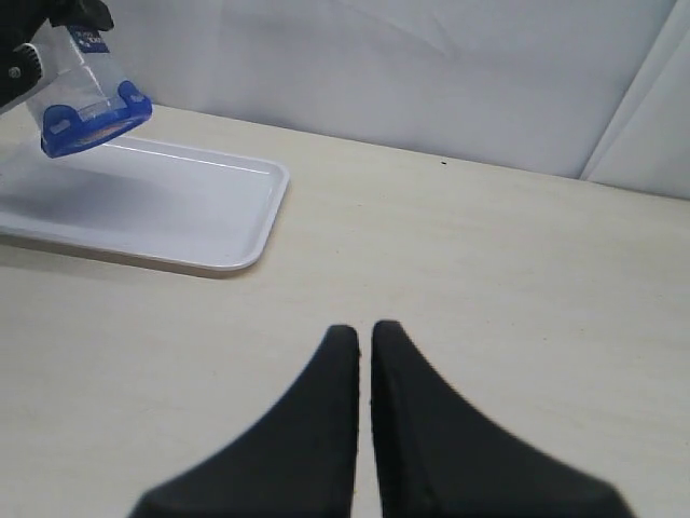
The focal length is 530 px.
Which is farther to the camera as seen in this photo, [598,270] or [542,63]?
[542,63]

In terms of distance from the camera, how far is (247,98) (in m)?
0.698

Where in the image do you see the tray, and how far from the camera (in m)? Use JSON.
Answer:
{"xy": [163, 210], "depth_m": 0.491}

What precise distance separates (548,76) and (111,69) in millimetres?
474

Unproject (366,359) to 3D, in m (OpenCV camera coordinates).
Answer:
(0.015, 0.087, 0.377)

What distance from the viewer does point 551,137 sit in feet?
2.194

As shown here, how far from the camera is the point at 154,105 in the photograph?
0.701 metres

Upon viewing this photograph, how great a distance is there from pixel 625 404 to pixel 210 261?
1.085ft

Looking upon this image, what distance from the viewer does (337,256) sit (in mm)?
477

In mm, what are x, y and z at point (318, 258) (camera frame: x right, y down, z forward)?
(-23, 19, 471)

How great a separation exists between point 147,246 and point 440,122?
0.400 m

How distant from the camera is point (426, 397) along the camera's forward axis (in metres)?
0.082

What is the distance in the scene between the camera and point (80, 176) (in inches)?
20.41

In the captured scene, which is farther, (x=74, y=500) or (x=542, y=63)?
(x=542, y=63)

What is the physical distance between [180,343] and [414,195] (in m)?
0.326

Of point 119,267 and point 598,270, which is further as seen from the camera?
point 598,270

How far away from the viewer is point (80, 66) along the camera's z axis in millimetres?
384

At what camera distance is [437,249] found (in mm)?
513

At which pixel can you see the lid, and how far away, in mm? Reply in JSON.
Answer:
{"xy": [92, 123], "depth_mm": 400}
